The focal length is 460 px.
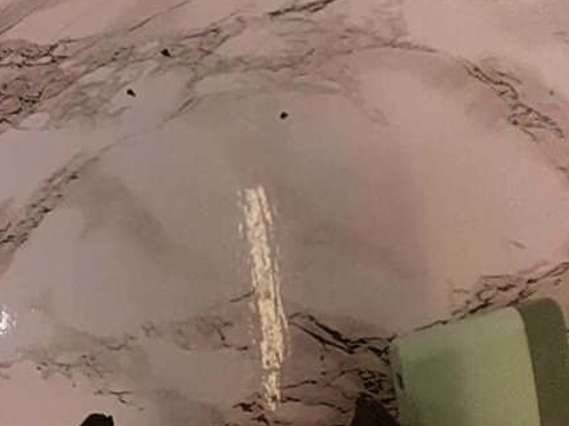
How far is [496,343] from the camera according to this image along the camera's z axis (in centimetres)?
10.1

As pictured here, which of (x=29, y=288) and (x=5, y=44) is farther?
(x=5, y=44)

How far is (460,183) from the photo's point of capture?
13.9 centimetres

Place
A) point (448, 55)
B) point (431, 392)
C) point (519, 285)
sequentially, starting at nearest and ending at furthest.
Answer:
point (431, 392), point (519, 285), point (448, 55)

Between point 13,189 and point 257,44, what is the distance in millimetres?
105

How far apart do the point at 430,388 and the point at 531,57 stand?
0.404 ft

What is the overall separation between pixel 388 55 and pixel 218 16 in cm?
6.5

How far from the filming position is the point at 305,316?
0.132 meters

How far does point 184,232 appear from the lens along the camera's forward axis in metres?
0.140

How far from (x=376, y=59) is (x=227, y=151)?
0.061m

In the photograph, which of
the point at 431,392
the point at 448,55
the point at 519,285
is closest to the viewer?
the point at 431,392

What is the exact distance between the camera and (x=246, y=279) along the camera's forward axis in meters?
0.135

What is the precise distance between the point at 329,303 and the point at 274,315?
0.053ft

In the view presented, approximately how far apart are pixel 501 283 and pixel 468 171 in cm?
3.6

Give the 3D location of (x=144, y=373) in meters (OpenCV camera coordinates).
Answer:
(-0.042, 0.049, 0.129)

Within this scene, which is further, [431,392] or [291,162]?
[291,162]

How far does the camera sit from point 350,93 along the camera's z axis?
0.489 ft

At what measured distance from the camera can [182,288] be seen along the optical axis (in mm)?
136

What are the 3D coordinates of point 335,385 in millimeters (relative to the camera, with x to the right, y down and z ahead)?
(16, 49, 126)

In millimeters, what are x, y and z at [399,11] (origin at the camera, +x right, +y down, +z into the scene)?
(45, -74, 157)

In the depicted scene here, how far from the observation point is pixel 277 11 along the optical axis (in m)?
0.160

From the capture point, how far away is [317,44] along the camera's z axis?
155 mm

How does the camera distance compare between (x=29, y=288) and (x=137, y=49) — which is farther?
(x=137, y=49)
